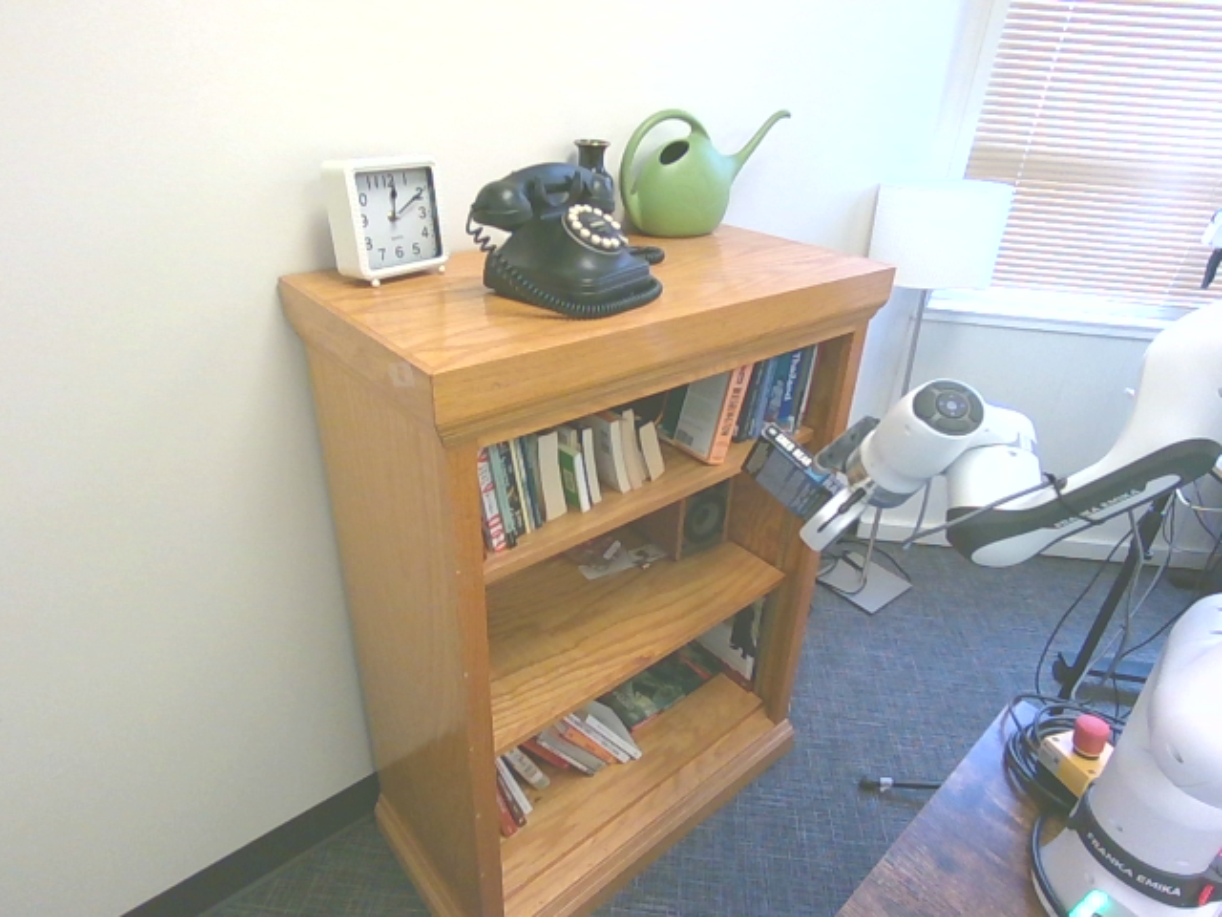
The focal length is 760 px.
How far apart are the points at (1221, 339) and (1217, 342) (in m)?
0.004
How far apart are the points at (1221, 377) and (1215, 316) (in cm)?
5.3
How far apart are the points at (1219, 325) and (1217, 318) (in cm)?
0.9
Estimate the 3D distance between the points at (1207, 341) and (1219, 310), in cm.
2.9
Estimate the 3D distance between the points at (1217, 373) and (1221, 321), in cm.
4.2
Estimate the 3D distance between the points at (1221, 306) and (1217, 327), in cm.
2.5
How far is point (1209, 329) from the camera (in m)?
0.61
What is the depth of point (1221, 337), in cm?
60.3
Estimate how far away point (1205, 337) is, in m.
0.61
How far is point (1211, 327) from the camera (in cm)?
61.4
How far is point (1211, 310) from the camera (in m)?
0.63
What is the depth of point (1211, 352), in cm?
60.8
